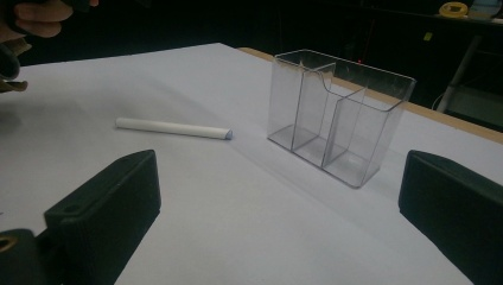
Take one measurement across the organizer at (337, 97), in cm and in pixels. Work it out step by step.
Actual size ≈ 11.3 cm
Edge pixels: (318, 166), (347, 60)
Apparent size = sqrt((347 - 318)^2 + (166 - 60)^2) = 110 px
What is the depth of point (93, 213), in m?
0.053
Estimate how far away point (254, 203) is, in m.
0.229
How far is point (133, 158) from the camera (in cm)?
7.4
